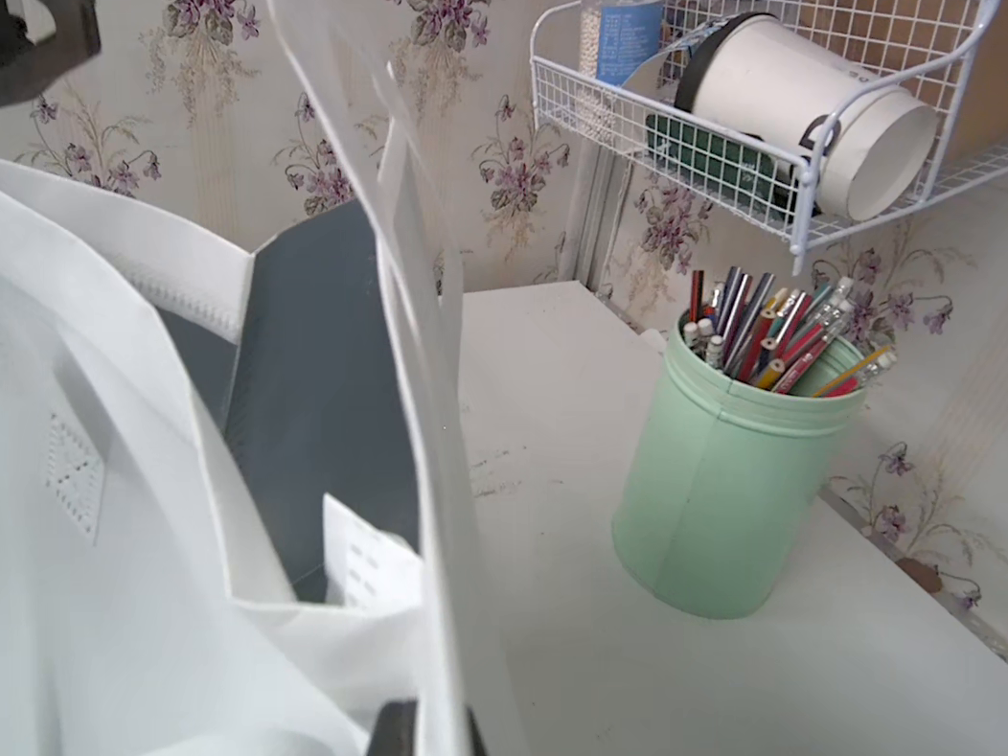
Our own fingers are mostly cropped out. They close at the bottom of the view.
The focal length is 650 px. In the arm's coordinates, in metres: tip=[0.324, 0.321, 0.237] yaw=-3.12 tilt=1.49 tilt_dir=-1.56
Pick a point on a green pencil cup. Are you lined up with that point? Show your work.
Green pencil cup: pixel (736, 446)
Going straight down, the gripper lands at: (417, 737)
Offset right in the picture ≈ 0.178 m
Offset up in the picture ≈ 0.220 m
Picture right, in the arm's axes = (cos(yaw), sin(yaw)) = (cos(-3.12), sin(-3.12)) = (-1.000, -0.022)
Picture up, in the arm's axes = (-sin(yaw), cos(yaw)) = (0.022, -1.000)
Move = offset right × picture right + offset up × picture up = 0.178 × (-1.000, -0.022) + 0.220 × (0.022, -1.000) = (-0.173, -0.224) m
Goal = tip + move = (0.324, 0.321) + (-0.173, -0.224) = (0.151, 0.097) m
Distance to move = √((-0.173)² + (-0.224)²) = 0.283 m
Lined up (within 0.02 m)? 0.283 ≥ 0.02, so no
